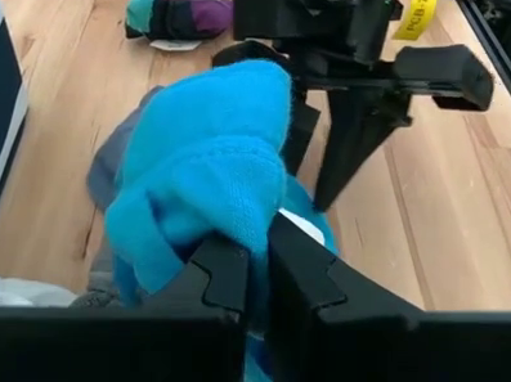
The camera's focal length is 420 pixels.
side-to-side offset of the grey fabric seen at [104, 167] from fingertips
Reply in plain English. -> The sideways correction needed to align the end effector with the grey fabric seen at [104, 167] is 10.5cm to the left.
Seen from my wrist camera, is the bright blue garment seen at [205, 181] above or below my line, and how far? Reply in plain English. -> For the arm to point straight at the bright blue garment seen at [205, 181], its up/down shift in the gripper's own frame is 1.9cm up.
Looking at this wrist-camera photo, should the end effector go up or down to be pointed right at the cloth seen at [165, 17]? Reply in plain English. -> In my own camera frame, to point at the cloth seen at [165, 17] I have to go up.
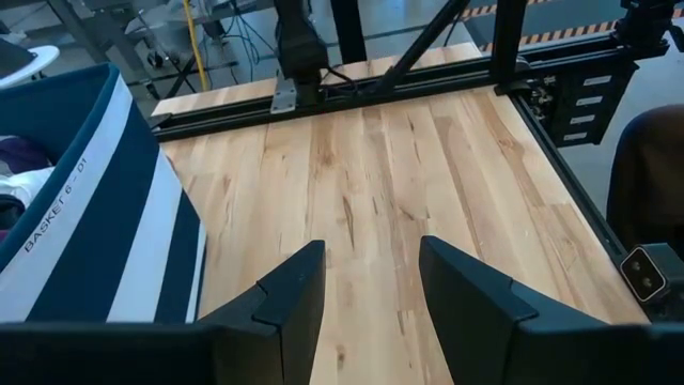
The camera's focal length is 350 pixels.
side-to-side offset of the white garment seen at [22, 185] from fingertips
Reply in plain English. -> The sideways correction needed to align the end effector with the white garment is 32.7cm to the left.
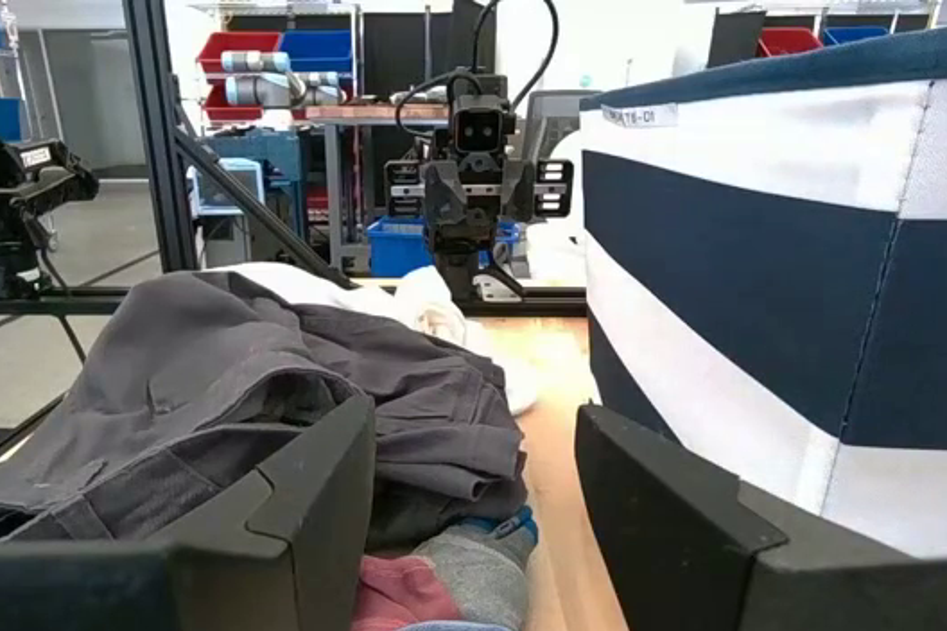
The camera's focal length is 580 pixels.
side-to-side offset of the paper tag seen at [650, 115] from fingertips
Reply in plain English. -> The sideways correction needed to align the end effector with the paper tag seen at [650, 115] is 9.2cm to the right.
